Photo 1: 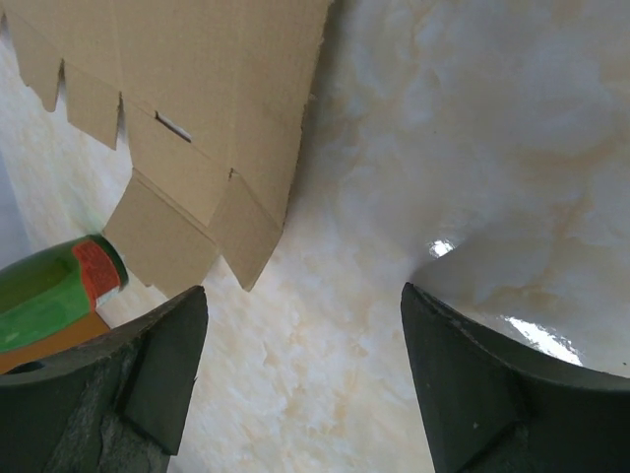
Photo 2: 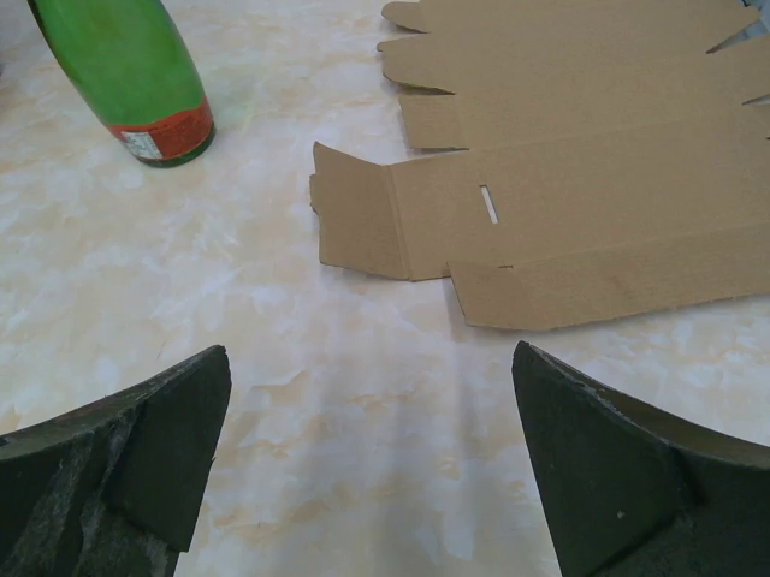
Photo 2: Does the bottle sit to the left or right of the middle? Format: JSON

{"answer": "left"}

